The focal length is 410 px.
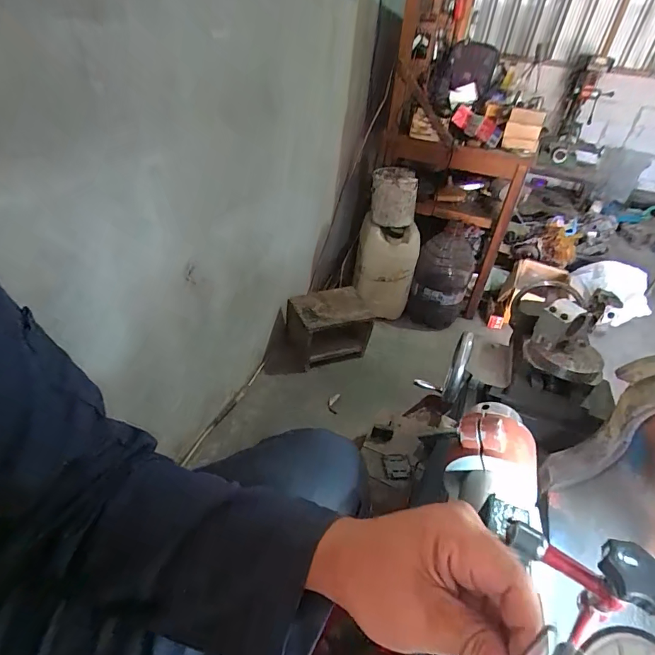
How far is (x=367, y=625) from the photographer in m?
0.23

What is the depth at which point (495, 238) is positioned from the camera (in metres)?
1.81

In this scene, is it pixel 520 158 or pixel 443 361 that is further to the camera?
pixel 443 361

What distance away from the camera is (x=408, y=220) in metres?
1.60

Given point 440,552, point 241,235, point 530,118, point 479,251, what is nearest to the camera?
point 440,552

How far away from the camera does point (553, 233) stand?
2123 millimetres

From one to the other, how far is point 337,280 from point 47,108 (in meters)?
1.55

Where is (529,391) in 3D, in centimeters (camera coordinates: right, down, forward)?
(32.2, 10.2, 65.1)

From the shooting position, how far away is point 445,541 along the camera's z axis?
0.22 metres

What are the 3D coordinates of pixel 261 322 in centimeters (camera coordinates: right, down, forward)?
(-17.8, -1.2, 109.9)

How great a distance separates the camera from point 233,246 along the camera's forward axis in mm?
1420

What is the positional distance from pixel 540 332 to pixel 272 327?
3.705ft

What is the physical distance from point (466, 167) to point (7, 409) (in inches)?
69.78

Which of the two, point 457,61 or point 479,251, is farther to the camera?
point 479,251

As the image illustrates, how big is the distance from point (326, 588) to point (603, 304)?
202.6cm

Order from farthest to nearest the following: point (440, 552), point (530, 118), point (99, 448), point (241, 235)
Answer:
1. point (530, 118)
2. point (241, 235)
3. point (99, 448)
4. point (440, 552)

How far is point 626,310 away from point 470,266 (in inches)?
29.73

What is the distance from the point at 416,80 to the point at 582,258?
4.471 ft

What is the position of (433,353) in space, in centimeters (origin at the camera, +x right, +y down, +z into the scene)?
(47.1, 11.5, 181.6)

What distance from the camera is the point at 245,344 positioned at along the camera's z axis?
1.11 m

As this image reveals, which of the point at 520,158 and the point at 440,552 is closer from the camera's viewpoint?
the point at 440,552

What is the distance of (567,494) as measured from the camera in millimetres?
519

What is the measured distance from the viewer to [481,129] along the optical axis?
1525mm
